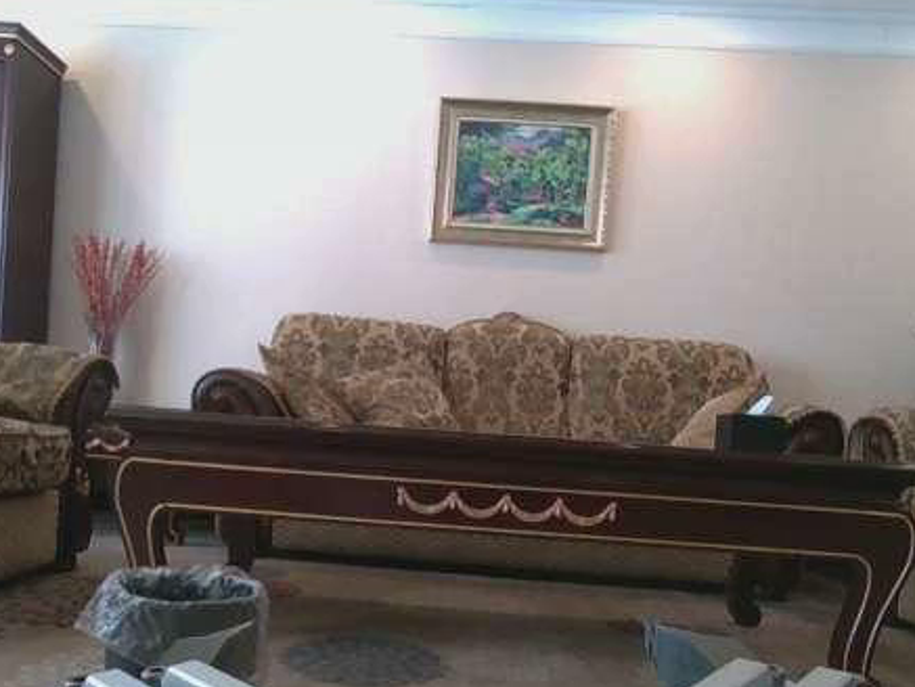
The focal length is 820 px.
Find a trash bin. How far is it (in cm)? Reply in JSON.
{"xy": [155, 614], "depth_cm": 108.6}
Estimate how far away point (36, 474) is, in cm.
208.4
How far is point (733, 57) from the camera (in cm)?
364.3
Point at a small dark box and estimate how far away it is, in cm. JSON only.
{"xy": [742, 434], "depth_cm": 183.4}
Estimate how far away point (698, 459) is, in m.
1.621
